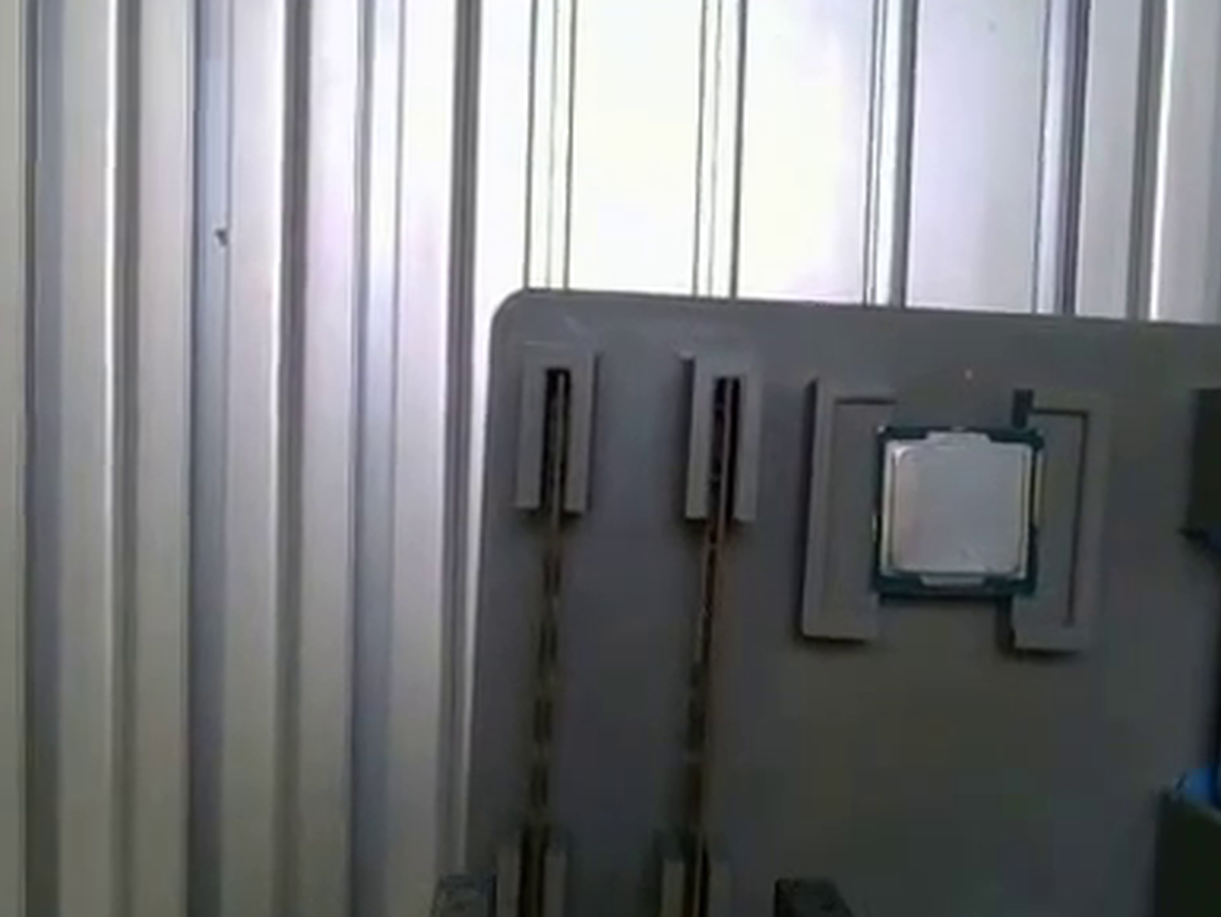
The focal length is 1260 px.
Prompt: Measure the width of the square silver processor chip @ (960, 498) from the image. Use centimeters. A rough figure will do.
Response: 3cm

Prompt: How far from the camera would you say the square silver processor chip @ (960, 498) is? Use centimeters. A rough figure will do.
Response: 27cm

